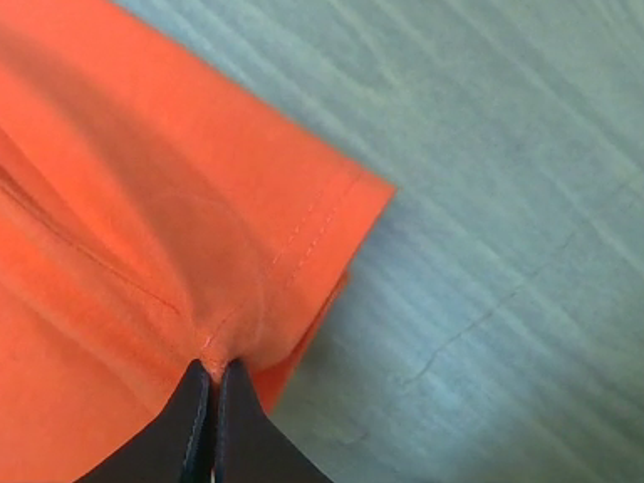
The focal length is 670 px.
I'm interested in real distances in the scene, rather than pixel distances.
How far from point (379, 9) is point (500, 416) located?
0.437 ft

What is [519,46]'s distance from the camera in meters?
0.217

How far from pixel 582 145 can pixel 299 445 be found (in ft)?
0.422

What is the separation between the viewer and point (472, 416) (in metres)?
0.212

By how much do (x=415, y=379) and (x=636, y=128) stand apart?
0.338 ft

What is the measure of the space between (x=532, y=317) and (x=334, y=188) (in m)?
0.074

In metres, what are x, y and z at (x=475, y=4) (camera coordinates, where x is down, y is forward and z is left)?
(-0.073, 0.217, -0.047)

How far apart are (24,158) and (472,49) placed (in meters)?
0.146

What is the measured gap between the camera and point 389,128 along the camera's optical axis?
0.214 metres

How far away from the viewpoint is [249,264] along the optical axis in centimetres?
20.3

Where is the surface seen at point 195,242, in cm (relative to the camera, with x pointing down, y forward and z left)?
(0.0, 20.2, 3.9)

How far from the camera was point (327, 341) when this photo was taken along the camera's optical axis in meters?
0.211

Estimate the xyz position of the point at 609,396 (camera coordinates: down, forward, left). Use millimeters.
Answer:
(49, 214, -89)

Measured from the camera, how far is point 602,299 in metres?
0.215

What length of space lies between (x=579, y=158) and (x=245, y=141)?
4.07 inches

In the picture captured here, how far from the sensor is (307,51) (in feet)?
0.701

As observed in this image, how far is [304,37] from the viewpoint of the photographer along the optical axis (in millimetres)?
214

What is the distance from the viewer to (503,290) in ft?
0.702
